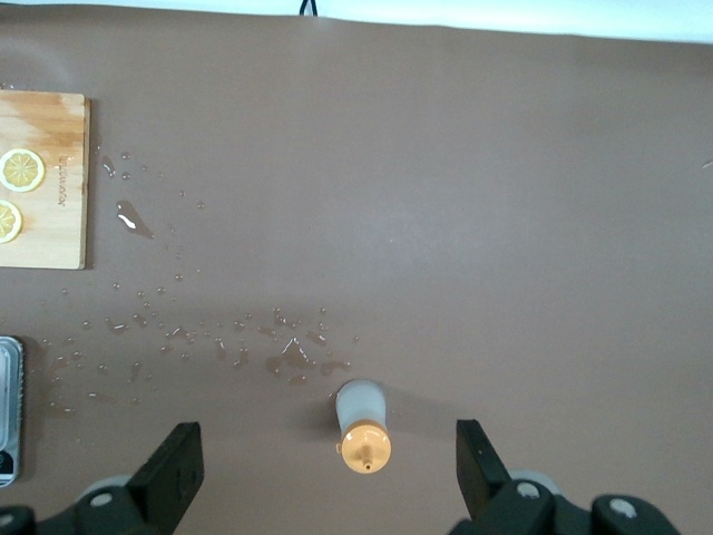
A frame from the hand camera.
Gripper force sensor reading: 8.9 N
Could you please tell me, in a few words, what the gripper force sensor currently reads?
It reads 8.9 N
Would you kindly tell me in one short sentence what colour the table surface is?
The table surface is greyish brown.
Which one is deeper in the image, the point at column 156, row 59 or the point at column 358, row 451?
point at column 156, row 59
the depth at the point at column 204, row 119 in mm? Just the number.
604
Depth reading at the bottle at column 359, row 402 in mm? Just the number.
553
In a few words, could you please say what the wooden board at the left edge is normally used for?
Cutting or serving food
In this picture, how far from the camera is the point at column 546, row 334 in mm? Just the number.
627
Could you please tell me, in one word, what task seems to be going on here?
Cleaning
